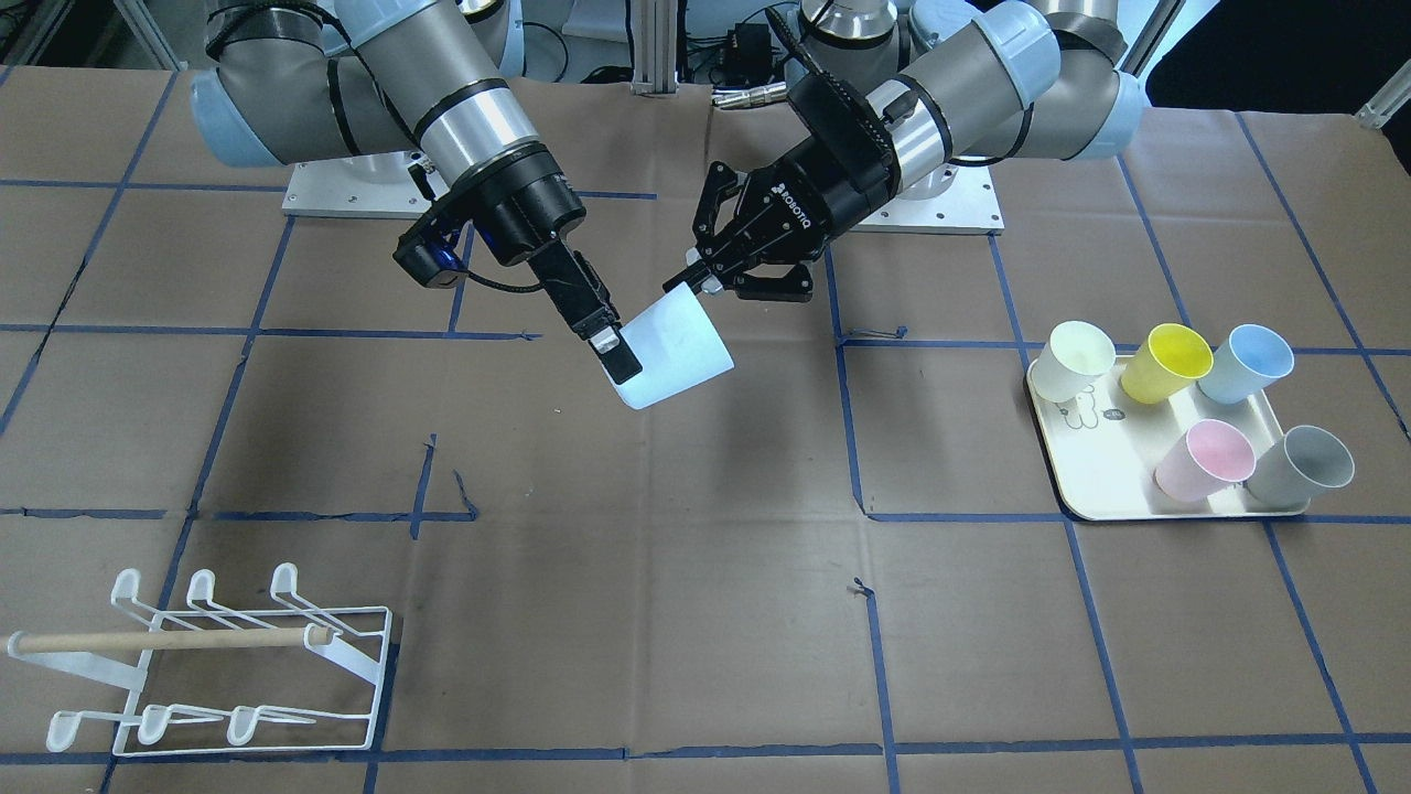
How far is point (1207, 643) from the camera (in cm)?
81.7
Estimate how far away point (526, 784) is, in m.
0.716
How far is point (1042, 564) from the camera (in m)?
0.849
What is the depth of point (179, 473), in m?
0.855
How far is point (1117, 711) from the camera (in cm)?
77.5
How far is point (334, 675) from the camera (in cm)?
75.2
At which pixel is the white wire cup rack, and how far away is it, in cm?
(294, 675), 75.2 cm
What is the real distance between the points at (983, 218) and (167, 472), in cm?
107.4
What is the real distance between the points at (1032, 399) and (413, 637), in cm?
75.7
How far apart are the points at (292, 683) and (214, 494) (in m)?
0.238
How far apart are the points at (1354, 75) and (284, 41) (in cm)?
237.8
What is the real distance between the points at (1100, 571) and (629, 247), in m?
0.695
